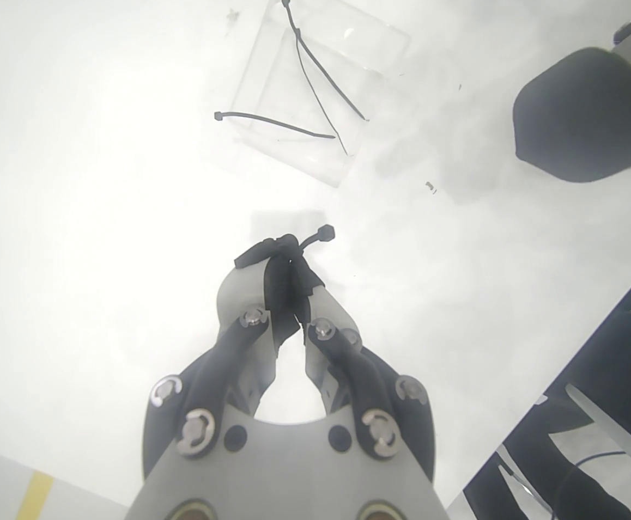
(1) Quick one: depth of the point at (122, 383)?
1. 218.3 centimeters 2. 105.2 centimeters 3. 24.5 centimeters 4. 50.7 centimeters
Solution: 3.
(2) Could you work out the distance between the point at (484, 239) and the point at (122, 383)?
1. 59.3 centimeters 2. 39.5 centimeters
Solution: 2.
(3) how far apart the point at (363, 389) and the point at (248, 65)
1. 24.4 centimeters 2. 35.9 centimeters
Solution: 1.
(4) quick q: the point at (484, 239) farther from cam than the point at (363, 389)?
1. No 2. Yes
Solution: 2.
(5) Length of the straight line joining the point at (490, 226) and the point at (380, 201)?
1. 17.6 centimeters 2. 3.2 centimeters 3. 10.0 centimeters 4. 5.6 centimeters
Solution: 3.
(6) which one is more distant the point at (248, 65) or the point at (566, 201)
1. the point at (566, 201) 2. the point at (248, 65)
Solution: 1.
